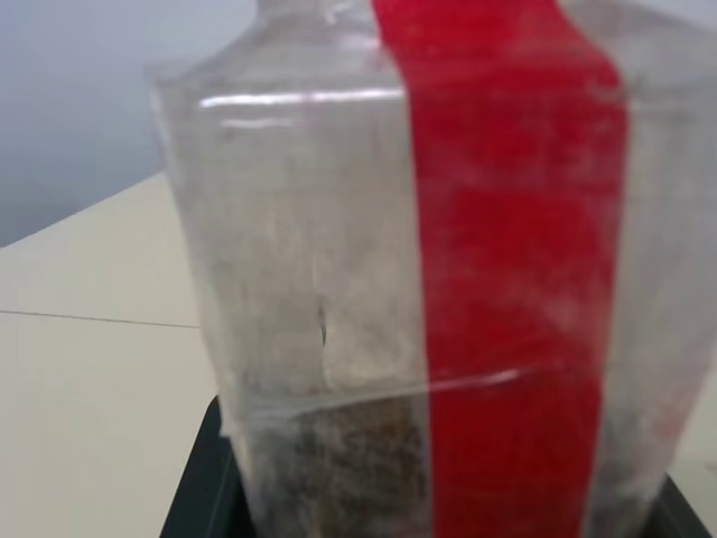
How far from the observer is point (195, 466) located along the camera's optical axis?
0.068 meters

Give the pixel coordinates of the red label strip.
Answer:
(504, 270)

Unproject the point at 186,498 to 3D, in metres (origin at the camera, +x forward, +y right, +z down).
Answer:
(0.061, -0.024, 0.032)

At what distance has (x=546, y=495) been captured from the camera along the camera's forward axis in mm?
67

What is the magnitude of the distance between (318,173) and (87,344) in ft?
0.605

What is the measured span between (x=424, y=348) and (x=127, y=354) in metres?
0.189

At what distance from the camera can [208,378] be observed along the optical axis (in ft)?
0.668

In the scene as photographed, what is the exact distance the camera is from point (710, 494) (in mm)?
137

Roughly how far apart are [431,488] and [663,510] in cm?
3.5

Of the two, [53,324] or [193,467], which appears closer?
[193,467]

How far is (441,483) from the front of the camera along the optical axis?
0.070 meters

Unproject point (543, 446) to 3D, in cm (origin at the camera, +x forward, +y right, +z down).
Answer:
(7.0, 3.0, 2.8)

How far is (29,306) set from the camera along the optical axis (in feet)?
0.920

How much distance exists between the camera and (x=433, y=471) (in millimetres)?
71

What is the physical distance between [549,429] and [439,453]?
1.8cm

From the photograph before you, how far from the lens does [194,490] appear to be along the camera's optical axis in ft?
0.204
